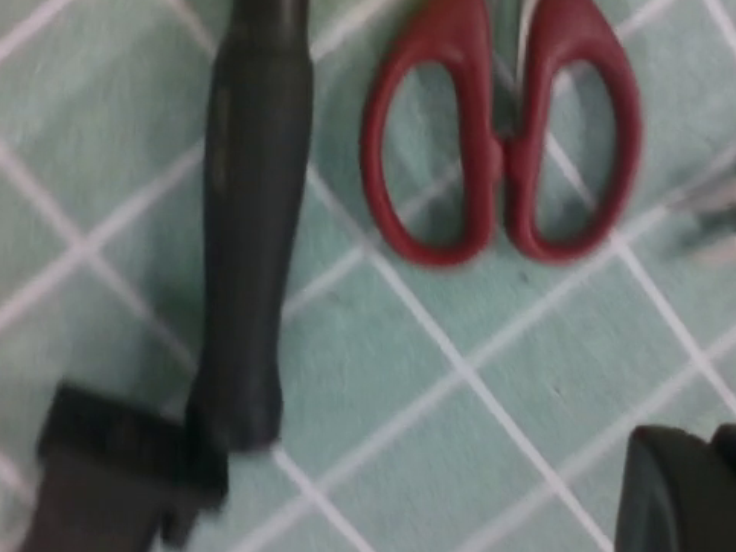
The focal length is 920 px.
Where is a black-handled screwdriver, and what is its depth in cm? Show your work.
Pixel: (261, 93)
Edge pixels: (205, 183), (302, 191)
Size in the image = √((302 - 205)² + (191 - 183)²) = 97 px
Physical size ≈ 2.0 cm
Depth = focal length × physical size / size in the image = 920 × 2.0 / 97 = 19.0 cm
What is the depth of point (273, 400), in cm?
20.2
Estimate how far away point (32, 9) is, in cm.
19.1
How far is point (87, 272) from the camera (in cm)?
20.5
